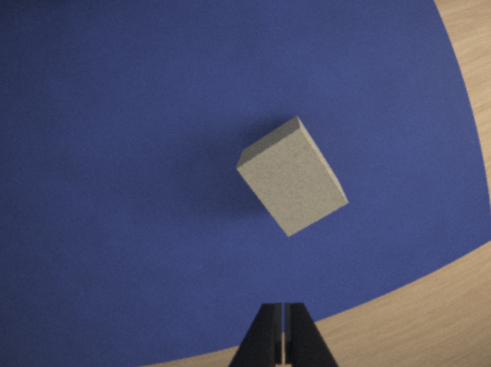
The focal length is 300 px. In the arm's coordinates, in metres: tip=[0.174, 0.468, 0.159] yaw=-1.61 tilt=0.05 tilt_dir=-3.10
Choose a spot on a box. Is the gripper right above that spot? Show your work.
Box: pixel (291, 177)
Where the gripper would land: (281, 178)
Offset right in the picture ≈ 0.009 m
Offset up in the picture ≈ 0.001 m
Picture right, in the arm's axes = (cos(yaw), sin(yaw)) = (cos(-1.61), sin(-1.61)) = (-0.039, -0.999)
Picture up, in the arm's axes = (-sin(yaw), cos(yaw)) = (0.999, -0.039)
Move = offset right · picture right + offset up · picture up = 0.009 · (-0.039, -0.999) + 0.001 · (0.999, -0.039) = (0.001, -0.009) m
New position = tip + move = (0.174, 0.468) + (0.001, -0.009) = (0.175, 0.459) m
Length of the move = √(0.001² + (-0.009)²) = 0.009 m
Lined up (within 0.02 m)? 0.009 < 0.02, so yes
